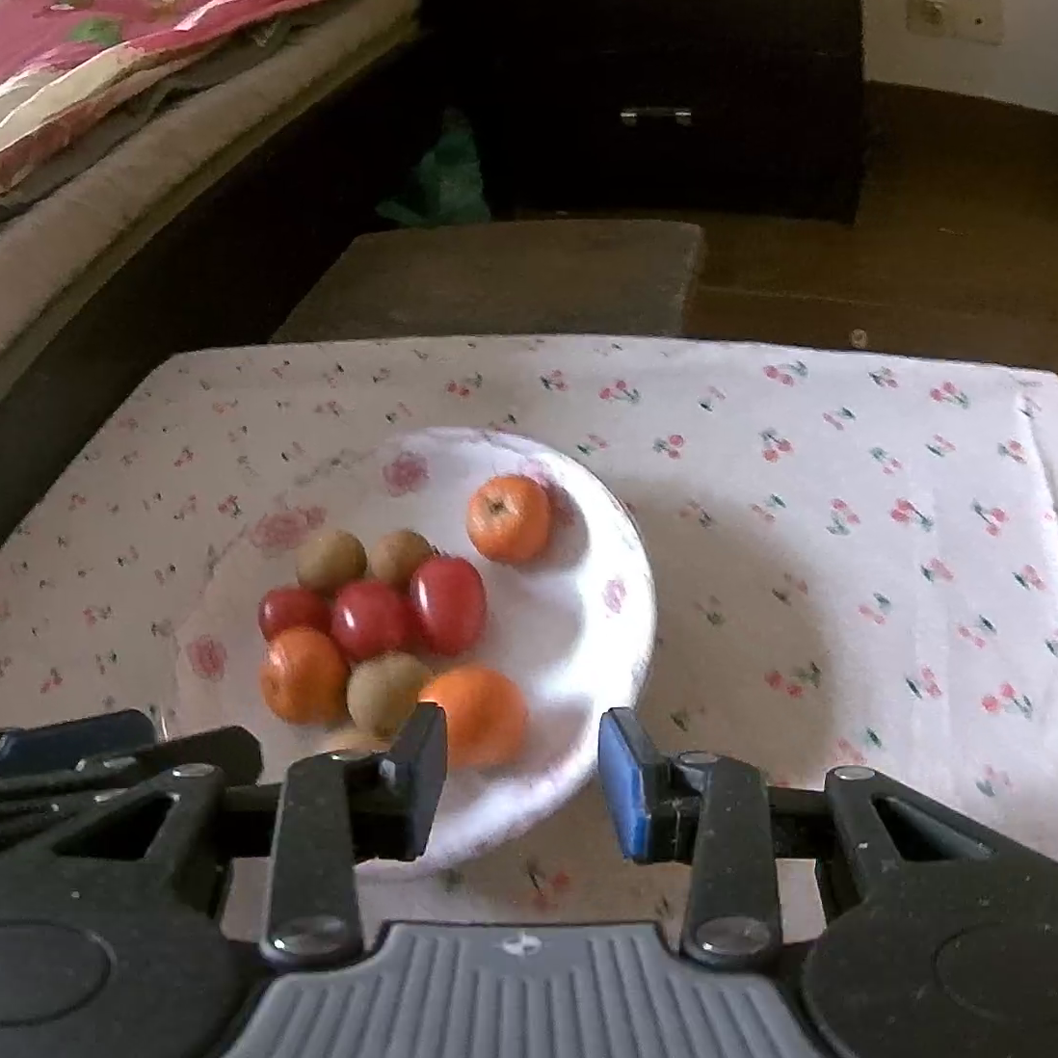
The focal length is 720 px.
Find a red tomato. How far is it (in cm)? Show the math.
Location: (446, 593)
Edges: (435, 558), (466, 651)
Size in the image = √((466 - 435)² + (651 - 558)²) = 98 px
True size ≈ 3.5 cm
Distance from the camera = focal length · true size / size in the image = 720 · 3.5 / 98 = 25.7 cm
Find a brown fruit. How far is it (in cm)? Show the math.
Location: (333, 558)
Edges: (298, 579), (360, 541)
Size in the image = √((360 - 298)² + (579 - 541)²) = 73 px
True size ≈ 2.9 cm
Distance from the camera = focal length · true size / size in the image = 720 · 2.9 / 73 = 28.6 cm
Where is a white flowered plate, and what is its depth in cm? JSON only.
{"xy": [569, 619], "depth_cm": 26.1}
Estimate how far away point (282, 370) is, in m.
0.417
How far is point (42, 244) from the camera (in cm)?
37.2
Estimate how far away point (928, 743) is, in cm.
20.8
